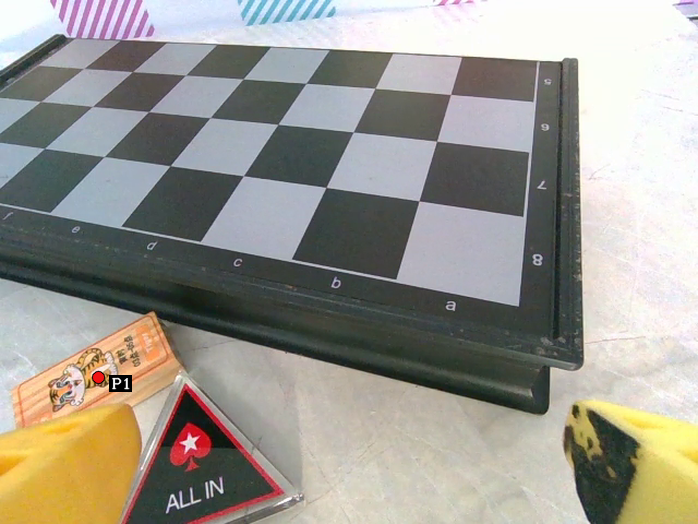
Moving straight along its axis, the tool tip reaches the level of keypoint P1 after 2.4in.
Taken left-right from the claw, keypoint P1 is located 3.8in left.
